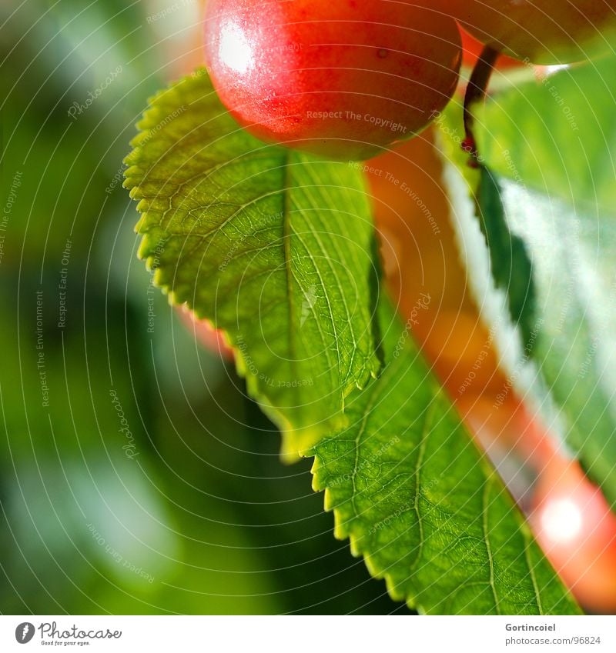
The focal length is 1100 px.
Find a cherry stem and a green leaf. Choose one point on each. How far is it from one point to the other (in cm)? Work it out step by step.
Cherry stem: pixel (476, 96), depth ≈ 9.4 cm
Green leaf: pixel (260, 254), depth ≈ 9.6 cm
Offset in the image plane ≈ 2.3 cm
Depth offset = 9.6 - 9.4 = 0.2 cm
Total distance = √(offset in the image plane² + depth offset²) = √(2.3² + 0.2²) = 2.3 cm
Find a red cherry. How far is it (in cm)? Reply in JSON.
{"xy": [206, 334], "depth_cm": 12.6}
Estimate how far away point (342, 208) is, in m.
0.096
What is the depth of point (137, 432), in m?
0.138
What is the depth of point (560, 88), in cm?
10.0
